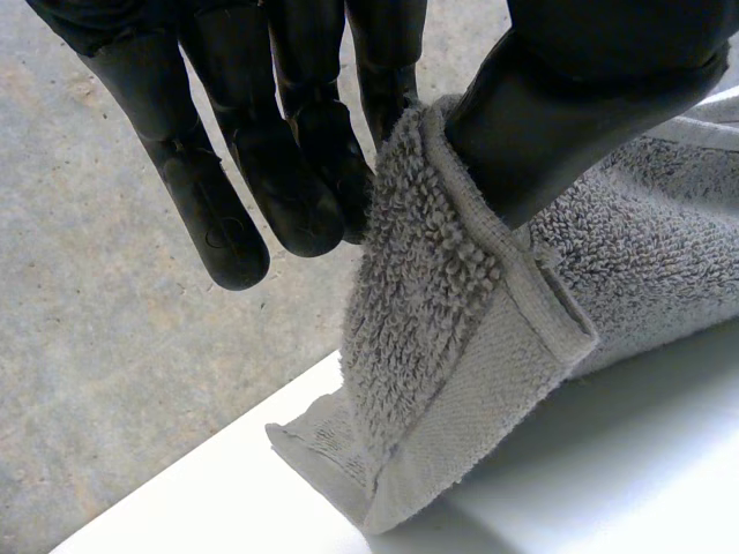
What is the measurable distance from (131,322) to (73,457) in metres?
0.15

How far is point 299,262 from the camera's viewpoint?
0.58m

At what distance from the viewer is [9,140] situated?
0.47 meters

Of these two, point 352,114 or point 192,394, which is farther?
point 352,114

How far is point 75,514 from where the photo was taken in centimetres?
48.2

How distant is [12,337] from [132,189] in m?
0.20

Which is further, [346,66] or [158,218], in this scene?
[346,66]

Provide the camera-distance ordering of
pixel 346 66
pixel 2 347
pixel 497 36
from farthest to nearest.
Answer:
pixel 497 36
pixel 346 66
pixel 2 347

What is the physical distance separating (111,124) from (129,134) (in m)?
0.02

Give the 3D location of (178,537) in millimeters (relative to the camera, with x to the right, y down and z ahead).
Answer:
(-158, 211, 370)

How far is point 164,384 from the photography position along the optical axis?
517mm

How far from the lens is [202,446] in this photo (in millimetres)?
521

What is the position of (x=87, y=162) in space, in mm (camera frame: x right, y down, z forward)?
(-313, -131, 496)

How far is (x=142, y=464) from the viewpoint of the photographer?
0.51m

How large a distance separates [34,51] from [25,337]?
0.31 metres

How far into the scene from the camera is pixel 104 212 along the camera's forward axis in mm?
501

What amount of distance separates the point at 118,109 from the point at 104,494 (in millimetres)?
430

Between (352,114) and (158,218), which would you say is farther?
(352,114)

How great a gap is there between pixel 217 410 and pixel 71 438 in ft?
0.50

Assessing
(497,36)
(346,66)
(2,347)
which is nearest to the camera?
(2,347)

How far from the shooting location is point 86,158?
1.626 ft

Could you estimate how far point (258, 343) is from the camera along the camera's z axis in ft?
1.82

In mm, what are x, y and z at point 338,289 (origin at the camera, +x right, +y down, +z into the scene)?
(-41, 11, 595)
